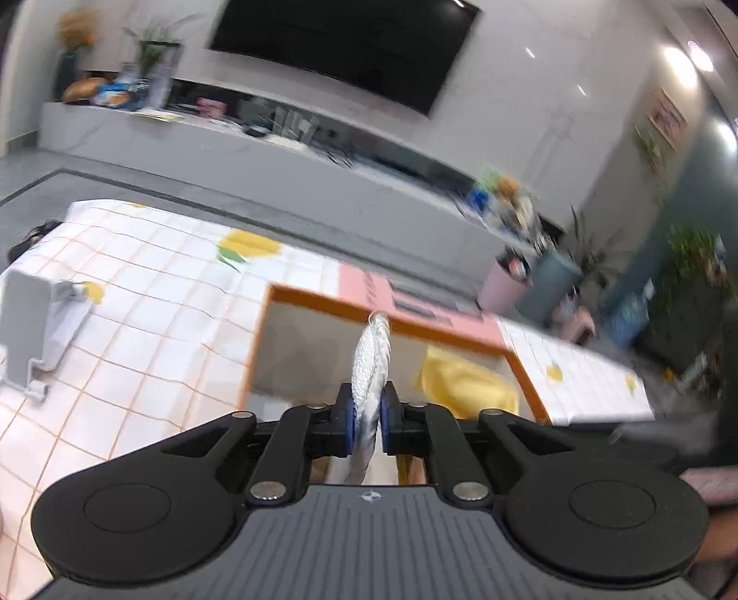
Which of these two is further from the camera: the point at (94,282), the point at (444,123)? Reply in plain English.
Between the point at (444,123) and the point at (94,282), the one that lies farther from the camera is the point at (444,123).
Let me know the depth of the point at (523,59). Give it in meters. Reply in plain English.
The range from the camera to the point at (523,59) is 1.40 m.
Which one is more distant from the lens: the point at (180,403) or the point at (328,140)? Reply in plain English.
Of the point at (180,403) and the point at (328,140), the camera is farther from the point at (328,140).
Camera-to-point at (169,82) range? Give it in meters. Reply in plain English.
The z-distance from the camera to the point at (169,82) is 1.35 m.
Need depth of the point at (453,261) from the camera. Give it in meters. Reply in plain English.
The camera is separated from the point at (453,261) by 1.83 m.
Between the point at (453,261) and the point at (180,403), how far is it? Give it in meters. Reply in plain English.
The point at (453,261) lies at a distance from the point at (180,403) of about 1.73 m.
